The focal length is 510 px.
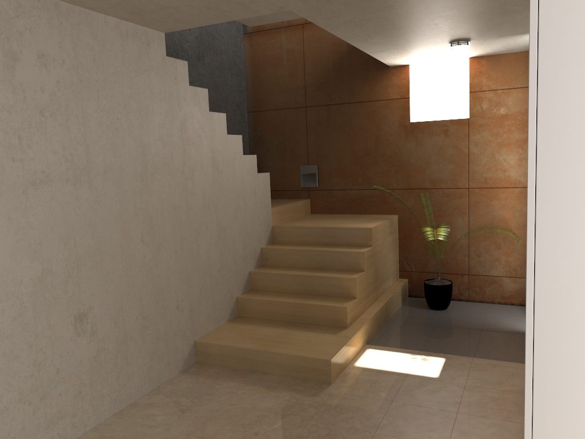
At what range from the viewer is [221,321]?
434cm

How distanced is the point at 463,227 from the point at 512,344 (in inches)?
58.5

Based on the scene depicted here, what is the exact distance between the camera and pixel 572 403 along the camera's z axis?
1.41 metres

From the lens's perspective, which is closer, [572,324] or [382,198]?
[572,324]

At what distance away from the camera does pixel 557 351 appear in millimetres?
1407

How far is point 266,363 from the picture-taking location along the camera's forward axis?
3.73m

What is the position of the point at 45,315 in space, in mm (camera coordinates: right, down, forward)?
(-1347, 523, 2769)

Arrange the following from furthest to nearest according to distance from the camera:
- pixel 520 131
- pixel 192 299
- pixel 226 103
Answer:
pixel 226 103
pixel 520 131
pixel 192 299

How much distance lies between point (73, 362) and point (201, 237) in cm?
143

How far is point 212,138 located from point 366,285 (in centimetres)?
187

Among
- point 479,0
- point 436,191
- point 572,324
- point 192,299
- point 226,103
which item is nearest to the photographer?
point 572,324

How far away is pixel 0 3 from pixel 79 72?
53 cm

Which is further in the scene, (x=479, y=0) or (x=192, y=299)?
(x=192, y=299)

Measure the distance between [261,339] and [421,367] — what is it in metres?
1.22

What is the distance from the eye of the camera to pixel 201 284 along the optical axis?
13.4ft

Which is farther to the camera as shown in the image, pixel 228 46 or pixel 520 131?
pixel 228 46

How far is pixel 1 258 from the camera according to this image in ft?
8.31

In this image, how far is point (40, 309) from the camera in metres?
2.74

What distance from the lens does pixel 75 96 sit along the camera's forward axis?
2924mm

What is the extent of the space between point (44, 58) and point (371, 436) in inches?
108

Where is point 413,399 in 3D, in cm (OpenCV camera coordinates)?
(78, 116, 325)

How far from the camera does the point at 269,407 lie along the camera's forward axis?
3230 mm

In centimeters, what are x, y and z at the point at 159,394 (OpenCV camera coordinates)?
(-91, 120, 348)
